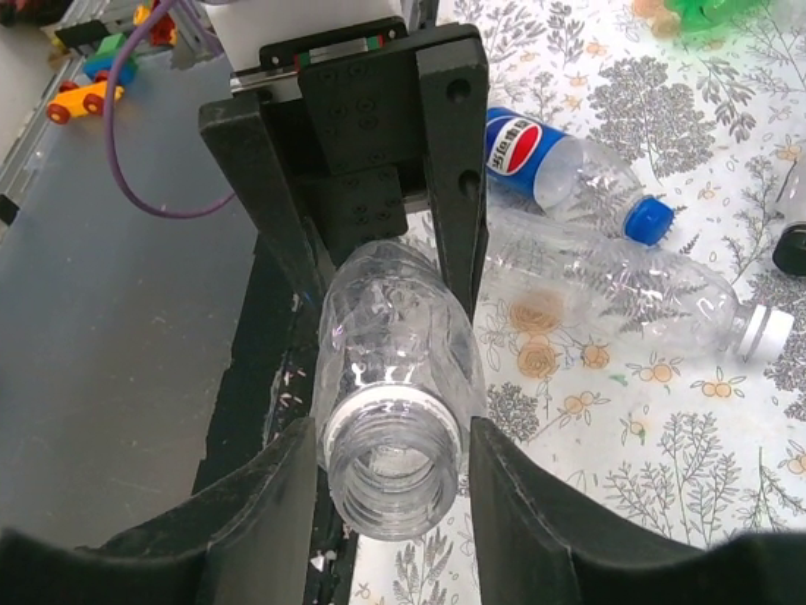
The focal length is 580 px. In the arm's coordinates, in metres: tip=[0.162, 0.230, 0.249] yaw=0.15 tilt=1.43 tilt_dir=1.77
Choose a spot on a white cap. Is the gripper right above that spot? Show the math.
White cap: pixel (767, 336)
Spot straight below the gripper: (395, 431)
Offset right in the image ~ 0.163 m
Offset up in the image ~ 0.119 m
Image right, in the arm's axes = (cos(yaw), sin(yaw)) = (cos(0.15), sin(0.15)) = (0.989, 0.149)
Image up, in the arm's axes = (-sin(yaw), cos(yaw)) = (-0.149, 0.989)
Move = offset right * image right + offset up * image up = 0.163 * (0.989, 0.149) + 0.119 * (-0.149, 0.989) = (0.143, 0.142) m
Goal = tip + move = (0.162, 0.230) + (0.143, 0.142) = (0.305, 0.372) m
Distance to move = sqrt(0.143**2 + 0.142**2) = 0.202 m
Lined up (within 0.02 m)? 0.202 >= 0.02, so no
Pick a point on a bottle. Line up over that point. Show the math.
Bottle: pixel (578, 179)
Spot straight below the gripper: (395, 431)
Offset right in the image ~ 0.081 m
Offset up in the image ~ 0.267 m
Image right, in the arm's axes = (cos(yaw), sin(yaw)) = (cos(0.15), sin(0.15)) = (0.989, 0.149)
Image up, in the arm's axes = (-sin(yaw), cos(yaw)) = (-0.149, 0.989)
Move = offset right * image right + offset up * image up = 0.081 * (0.989, 0.149) + 0.267 * (-0.149, 0.989) = (0.040, 0.276) m
Goal = tip + move = (0.162, 0.230) + (0.040, 0.276) = (0.202, 0.506) m
Distance to move = sqrt(0.040**2 + 0.276**2) = 0.279 m
Lined up to begin with (within 0.02 m)? 0.279 >= 0.02, so no
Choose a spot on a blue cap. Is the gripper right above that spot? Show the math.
Blue cap: pixel (649, 220)
Spot straight below the gripper: (395, 431)
Offset right in the image ~ 0.121 m
Offset up in the image ~ 0.220 m
Image right, in the arm's axes = (cos(yaw), sin(yaw)) = (cos(0.15), sin(0.15)) = (0.989, 0.149)
Image up, in the arm's axes = (-sin(yaw), cos(yaw)) = (-0.149, 0.989)
Move = offset right * image right + offset up * image up = 0.121 * (0.989, 0.149) + 0.220 * (-0.149, 0.989) = (0.087, 0.236) m
Goal = tip + move = (0.162, 0.230) + (0.087, 0.236) = (0.249, 0.466) m
Distance to move = sqrt(0.087**2 + 0.236**2) = 0.252 m
Lined up (within 0.02 m)? 0.252 >= 0.02, so no
